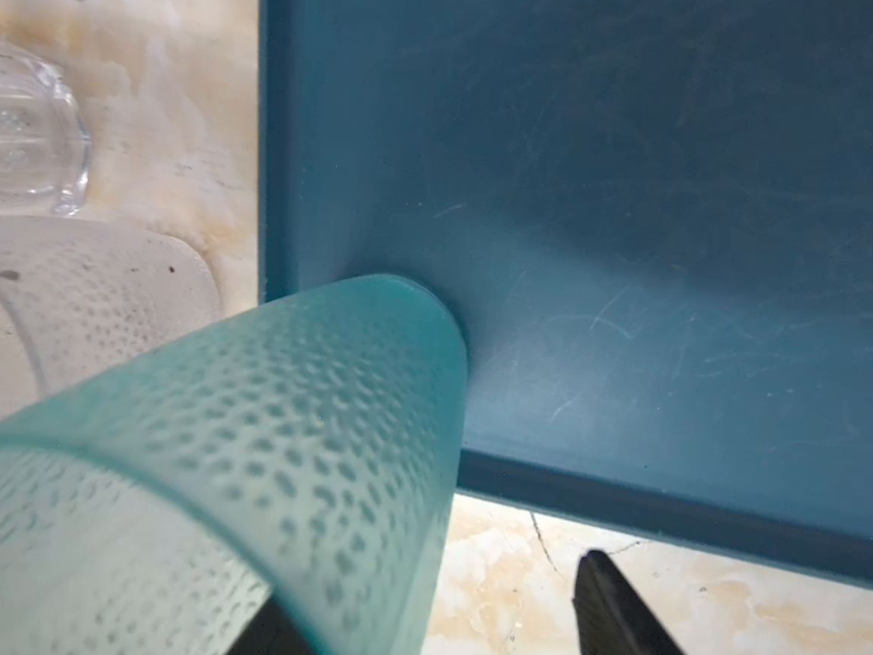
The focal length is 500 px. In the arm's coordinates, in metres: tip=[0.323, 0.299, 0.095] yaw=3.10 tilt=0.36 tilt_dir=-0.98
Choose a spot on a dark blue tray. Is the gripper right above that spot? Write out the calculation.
Dark blue tray: at (761, 136)
Spot straight below the gripper: (454, 587)
Offset right in the picture: about 0.069 m
Offset up in the picture: about 0.084 m
Picture right, in the arm's axes = (cos(yaw), sin(yaw)) = (cos(3.10), sin(3.10)) = (-0.999, 0.042)
Picture up, in the arm's axes = (-sin(yaw), cos(yaw)) = (-0.042, -0.999)
Move = offset right * picture right + offset up * picture up = 0.069 * (-0.999, 0.042) + 0.084 * (-0.042, -0.999) = (-0.072, -0.081) m
New position = tip + move = (0.323, 0.299) + (-0.072, -0.081) = (0.251, 0.218) m
Distance to move = sqrt((-0.072)^2 + (-0.081)^2) = 0.108 m
Lined up (within 0.02 m)? 0.108 >= 0.02, so no
